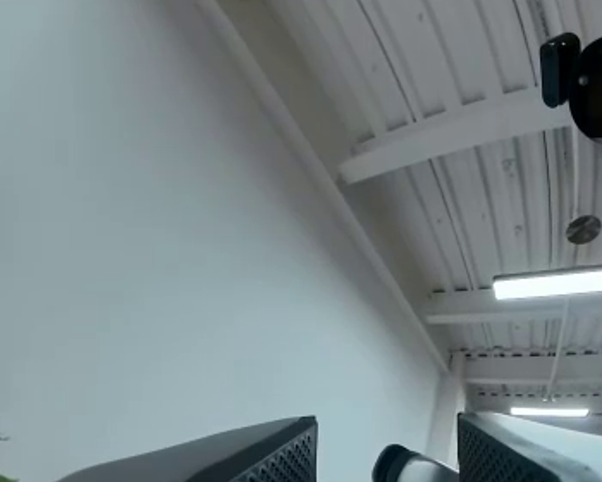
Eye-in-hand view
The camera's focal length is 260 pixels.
The camera's distance to the spot at pixel (358, 407) comes out to 1.49 meters.
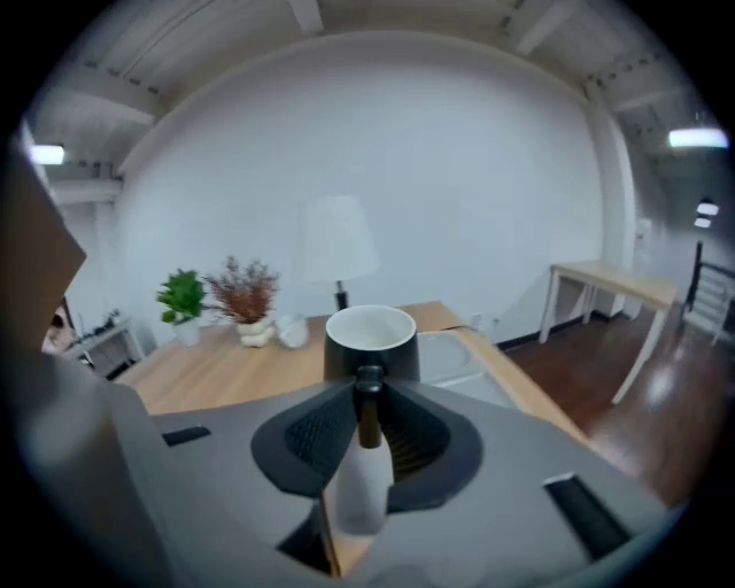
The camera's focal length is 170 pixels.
The camera's distance to the spot at pixel (247, 303) comes out to 0.44 meters.
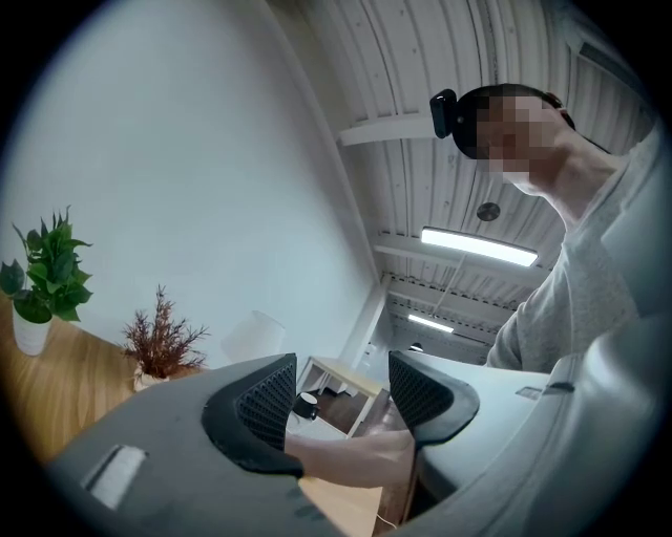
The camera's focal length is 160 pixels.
The camera's distance to the spot at pixel (373, 200) comes out to 1.97 meters.
